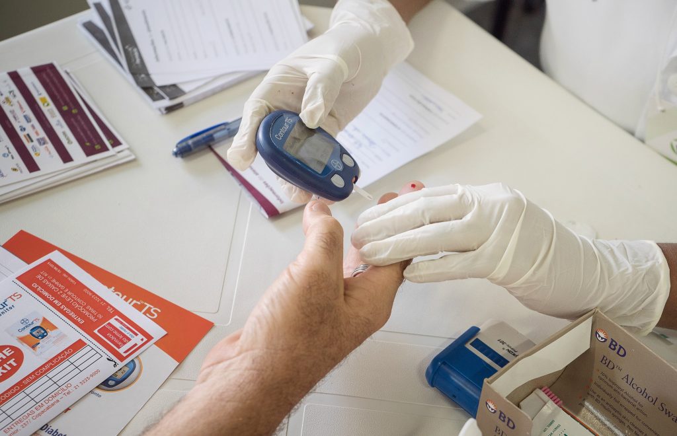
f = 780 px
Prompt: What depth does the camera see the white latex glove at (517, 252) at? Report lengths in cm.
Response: 49 centimetres.

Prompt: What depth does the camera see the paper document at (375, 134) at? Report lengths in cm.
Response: 62 centimetres.

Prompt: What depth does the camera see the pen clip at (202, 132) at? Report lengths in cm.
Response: 59 centimetres.

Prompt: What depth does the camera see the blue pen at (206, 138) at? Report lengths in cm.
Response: 59 centimetres.

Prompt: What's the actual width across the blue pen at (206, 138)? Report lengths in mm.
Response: 13 millimetres.

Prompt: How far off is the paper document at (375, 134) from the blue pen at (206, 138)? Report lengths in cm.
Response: 13 centimetres.

